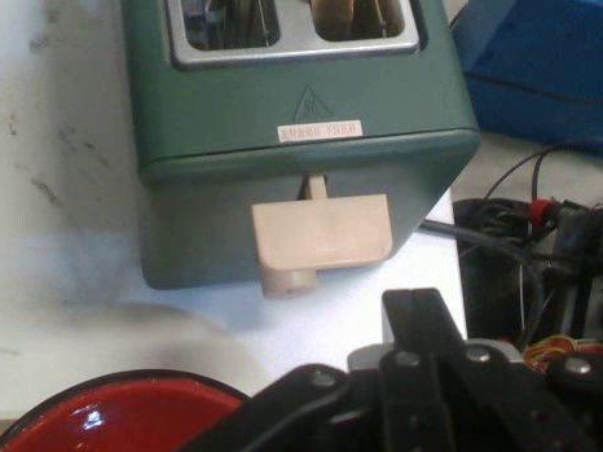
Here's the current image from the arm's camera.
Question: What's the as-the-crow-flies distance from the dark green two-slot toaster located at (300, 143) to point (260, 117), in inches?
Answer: 0.7

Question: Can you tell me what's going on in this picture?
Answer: A black gripper is held over a white surface near a green toaster with a beige lever, with part of a red round dish at the lower left and cables on the right.

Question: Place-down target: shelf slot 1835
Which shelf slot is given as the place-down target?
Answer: Slot 1835

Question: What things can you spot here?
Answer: Toaster, red round dish, black cables, robot gripper, blue object

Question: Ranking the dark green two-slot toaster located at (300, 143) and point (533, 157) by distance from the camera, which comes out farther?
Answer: point (533, 157)

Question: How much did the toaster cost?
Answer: The photo doesn't show what the toaster cost, so I can't tell.

